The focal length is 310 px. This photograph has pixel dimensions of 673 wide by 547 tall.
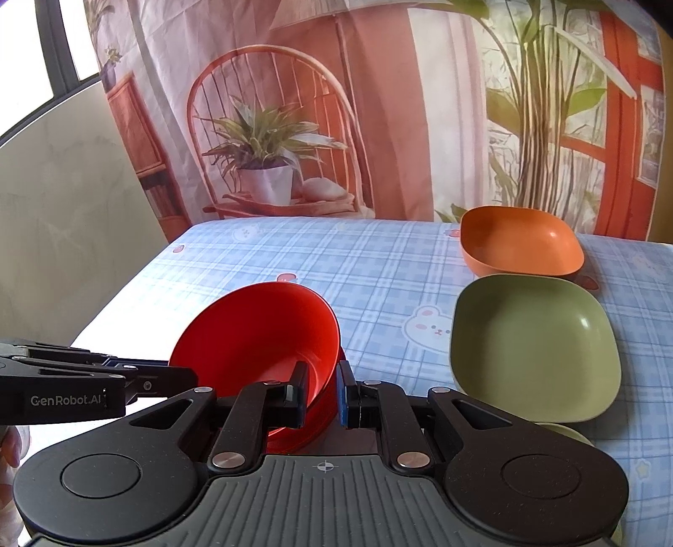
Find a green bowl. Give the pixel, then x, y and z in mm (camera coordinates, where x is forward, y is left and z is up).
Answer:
(534,344), at (226, -184, -44)

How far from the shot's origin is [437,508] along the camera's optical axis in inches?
1.65

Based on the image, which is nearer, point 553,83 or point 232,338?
point 232,338

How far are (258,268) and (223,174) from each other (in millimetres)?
381

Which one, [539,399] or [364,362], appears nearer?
[539,399]

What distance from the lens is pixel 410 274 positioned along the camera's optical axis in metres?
0.339

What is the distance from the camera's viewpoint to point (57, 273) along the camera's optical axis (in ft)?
2.628

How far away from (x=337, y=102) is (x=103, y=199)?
0.902m

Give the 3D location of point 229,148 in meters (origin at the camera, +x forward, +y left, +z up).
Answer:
(0.604, 0.200, 0.311)

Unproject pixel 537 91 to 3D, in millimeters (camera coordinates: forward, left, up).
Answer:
(284, -291, 274)

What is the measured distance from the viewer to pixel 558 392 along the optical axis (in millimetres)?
186

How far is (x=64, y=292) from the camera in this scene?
2.762 feet

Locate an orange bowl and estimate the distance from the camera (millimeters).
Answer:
(522, 242), 333 millimeters

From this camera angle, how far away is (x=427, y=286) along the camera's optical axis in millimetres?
319

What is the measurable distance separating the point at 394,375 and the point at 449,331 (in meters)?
0.067

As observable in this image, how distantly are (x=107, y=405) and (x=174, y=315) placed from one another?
293 mm

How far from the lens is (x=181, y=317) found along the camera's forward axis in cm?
37.2

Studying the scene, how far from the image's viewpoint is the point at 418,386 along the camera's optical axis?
0.770 ft
